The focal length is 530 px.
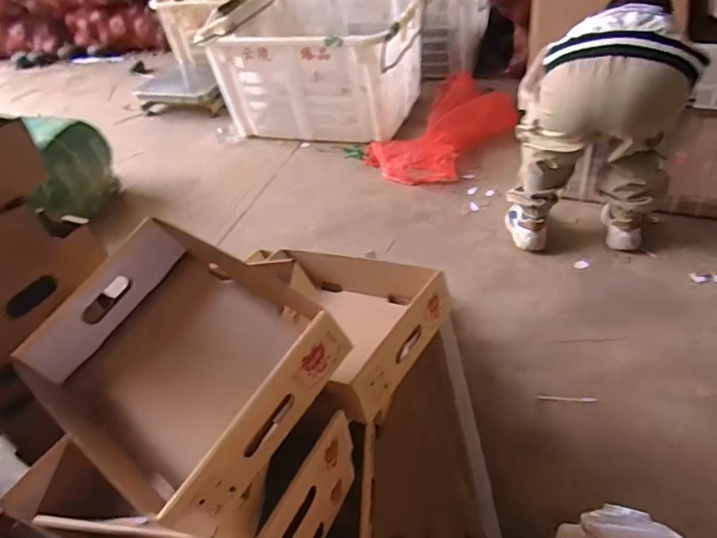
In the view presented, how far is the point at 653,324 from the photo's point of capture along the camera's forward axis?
1.01 m

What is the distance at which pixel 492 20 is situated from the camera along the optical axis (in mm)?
2122

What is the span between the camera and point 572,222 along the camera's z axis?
4.235ft

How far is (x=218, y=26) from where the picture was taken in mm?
1754

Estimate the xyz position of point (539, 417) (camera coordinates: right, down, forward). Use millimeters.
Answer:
(330, 271, 940)

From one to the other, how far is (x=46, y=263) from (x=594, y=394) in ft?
3.02

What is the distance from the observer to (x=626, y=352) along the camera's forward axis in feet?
3.20

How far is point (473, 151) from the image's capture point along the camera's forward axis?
162.1 cm

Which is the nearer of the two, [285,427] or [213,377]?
[285,427]

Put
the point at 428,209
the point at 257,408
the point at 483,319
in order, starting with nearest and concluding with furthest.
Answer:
the point at 257,408
the point at 483,319
the point at 428,209

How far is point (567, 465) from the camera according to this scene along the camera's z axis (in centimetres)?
89.2

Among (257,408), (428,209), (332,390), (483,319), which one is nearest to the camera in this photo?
(257,408)

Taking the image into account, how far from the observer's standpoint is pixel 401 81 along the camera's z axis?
165.6 centimetres

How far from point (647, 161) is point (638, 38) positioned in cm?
29.4

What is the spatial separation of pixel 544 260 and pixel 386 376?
2.341ft

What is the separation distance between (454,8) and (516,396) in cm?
140.8

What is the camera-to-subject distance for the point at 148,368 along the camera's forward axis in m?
0.62

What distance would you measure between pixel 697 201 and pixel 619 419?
2.007 ft

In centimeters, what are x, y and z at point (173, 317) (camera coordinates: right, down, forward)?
(-22.6, 6.0, 65.3)

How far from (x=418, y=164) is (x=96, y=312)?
105.5cm

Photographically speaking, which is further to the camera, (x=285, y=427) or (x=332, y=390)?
(x=332, y=390)

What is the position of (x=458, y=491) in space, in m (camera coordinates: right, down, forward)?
(0.143, 0.320, 0.738)

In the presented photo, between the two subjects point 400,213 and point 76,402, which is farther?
point 400,213
